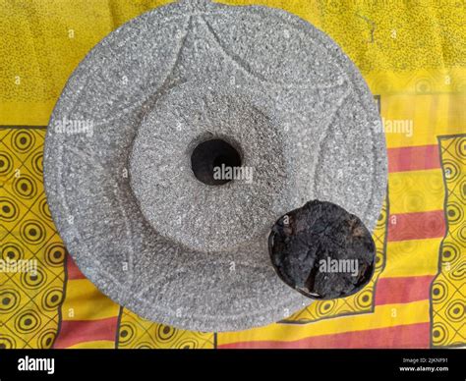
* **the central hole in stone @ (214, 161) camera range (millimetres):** 817
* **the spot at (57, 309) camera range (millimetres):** 1047
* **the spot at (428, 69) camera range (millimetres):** 1093
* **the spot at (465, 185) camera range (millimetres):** 1108
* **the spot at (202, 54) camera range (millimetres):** 769
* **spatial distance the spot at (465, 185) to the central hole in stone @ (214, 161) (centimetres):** 45.1
